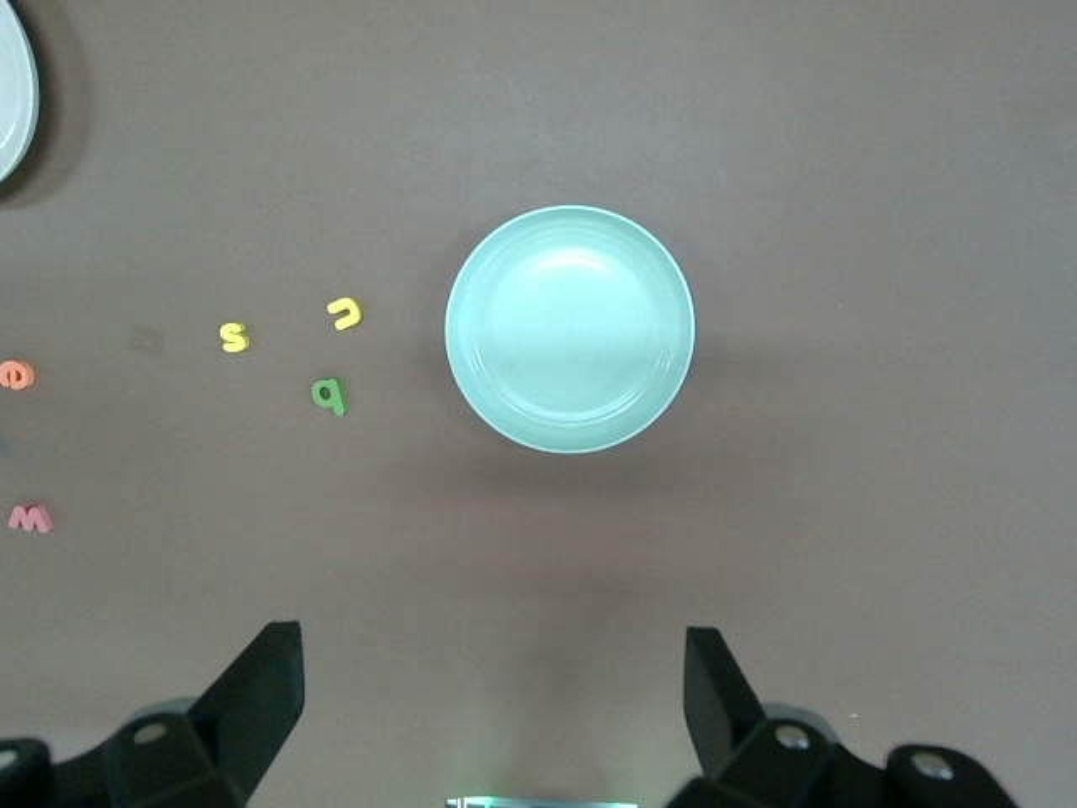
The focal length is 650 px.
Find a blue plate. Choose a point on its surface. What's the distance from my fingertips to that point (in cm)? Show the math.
Where the fingertips would meet: pixel (499, 643), depth ~ 16.4 cm
Blue plate: pixel (569, 320), depth ~ 53.5 cm
Forward = object depth - fingertip depth = 53.5 - 16.4 = 37.1 cm
Right of the fingertips ~ 3.3 cm
Down from the fingertips ~ -13.0 cm
Distance = sqrt(forward**2 + right**2 + down**2) = sqrt(37.1**2 + 3.3**2 + (-13.0)**2) = 39.4 cm
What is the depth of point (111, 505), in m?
0.598
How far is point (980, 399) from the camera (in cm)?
54.2
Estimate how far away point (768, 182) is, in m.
0.507
